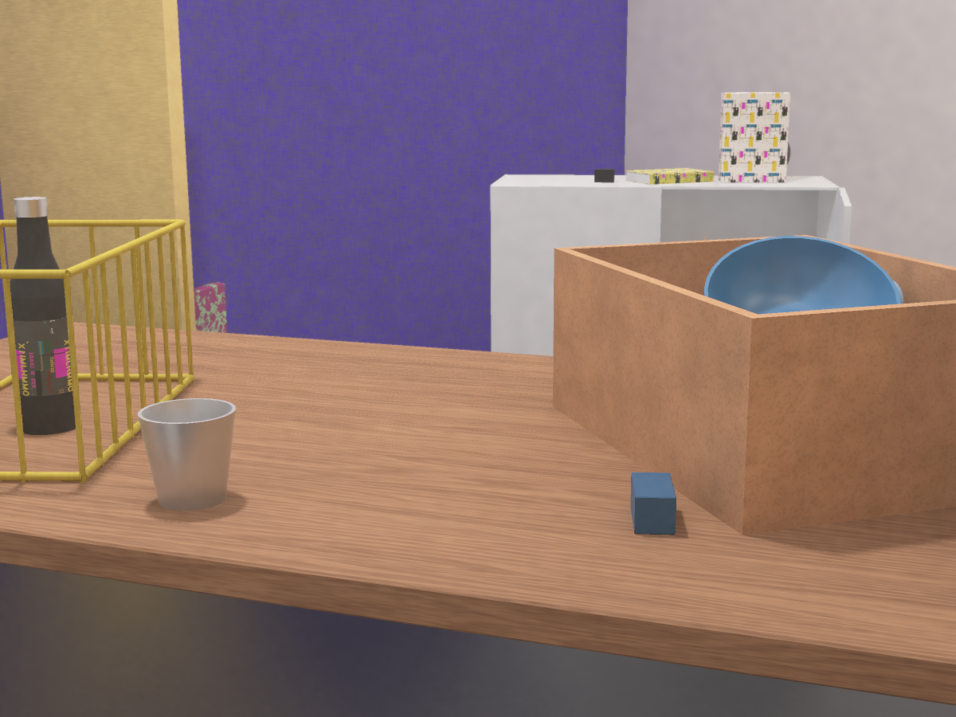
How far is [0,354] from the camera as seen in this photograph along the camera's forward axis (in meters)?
1.597

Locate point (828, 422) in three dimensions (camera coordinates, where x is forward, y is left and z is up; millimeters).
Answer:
(963, -270, -49)

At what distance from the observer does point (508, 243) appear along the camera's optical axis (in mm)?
2987

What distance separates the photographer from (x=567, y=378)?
1285mm

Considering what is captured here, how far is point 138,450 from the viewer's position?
1.186 meters

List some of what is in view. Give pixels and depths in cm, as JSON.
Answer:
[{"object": "block", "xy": [652, 503], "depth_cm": 95.7}, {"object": "bottle", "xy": [41, 327], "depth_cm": 121.5}]

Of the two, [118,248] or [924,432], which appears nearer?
[924,432]

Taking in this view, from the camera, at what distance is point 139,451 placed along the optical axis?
1.183 m

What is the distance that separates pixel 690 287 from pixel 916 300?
24.2 centimetres

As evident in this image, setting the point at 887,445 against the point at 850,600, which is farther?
the point at 887,445

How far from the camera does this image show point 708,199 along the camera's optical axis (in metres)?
3.220

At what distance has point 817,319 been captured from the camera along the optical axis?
94.1 cm

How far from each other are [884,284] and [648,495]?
0.920 feet

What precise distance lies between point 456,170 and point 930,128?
1.860 metres

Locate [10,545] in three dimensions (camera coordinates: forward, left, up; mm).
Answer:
(983, 368, -147)

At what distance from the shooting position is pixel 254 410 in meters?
1.323

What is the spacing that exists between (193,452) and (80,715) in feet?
5.451

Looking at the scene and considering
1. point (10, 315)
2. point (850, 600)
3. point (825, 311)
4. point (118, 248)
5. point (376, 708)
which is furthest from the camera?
point (376, 708)
